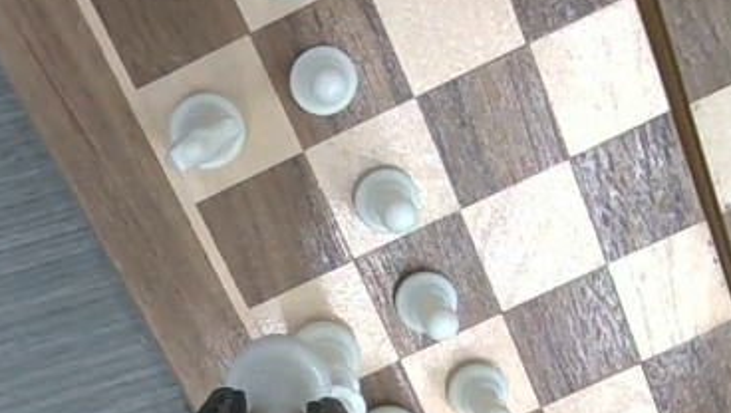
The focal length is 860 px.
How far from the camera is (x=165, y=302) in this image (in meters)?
0.216

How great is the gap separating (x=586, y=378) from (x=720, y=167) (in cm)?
6.4

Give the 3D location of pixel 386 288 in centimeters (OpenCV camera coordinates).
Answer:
(0.5, 2.2, 22.4)

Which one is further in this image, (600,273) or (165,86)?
(600,273)

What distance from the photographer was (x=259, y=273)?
0.218 m

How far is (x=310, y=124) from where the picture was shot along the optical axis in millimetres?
213

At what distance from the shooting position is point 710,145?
23.1cm

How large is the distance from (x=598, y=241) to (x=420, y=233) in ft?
0.155

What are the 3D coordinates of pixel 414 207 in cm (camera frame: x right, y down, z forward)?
(1.1, 0.1, 19.9)

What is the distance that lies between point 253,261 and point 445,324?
51 millimetres

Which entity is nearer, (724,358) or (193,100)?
(193,100)

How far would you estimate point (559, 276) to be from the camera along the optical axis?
0.757 ft

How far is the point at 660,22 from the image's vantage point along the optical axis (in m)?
0.223

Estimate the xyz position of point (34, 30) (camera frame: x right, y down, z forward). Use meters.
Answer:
(-0.077, -0.041, 0.199)

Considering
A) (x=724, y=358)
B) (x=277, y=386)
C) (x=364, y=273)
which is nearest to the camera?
(x=277, y=386)

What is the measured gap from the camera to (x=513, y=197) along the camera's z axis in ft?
0.737

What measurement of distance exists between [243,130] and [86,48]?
4.2 centimetres

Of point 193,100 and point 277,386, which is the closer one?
point 277,386

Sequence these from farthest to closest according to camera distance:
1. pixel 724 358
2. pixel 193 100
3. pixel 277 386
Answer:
pixel 724 358
pixel 193 100
pixel 277 386

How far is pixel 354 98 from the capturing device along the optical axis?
8.41 inches

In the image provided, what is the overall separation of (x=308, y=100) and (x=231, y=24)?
0.025m

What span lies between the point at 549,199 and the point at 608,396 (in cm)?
5.9

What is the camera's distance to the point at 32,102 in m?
0.202
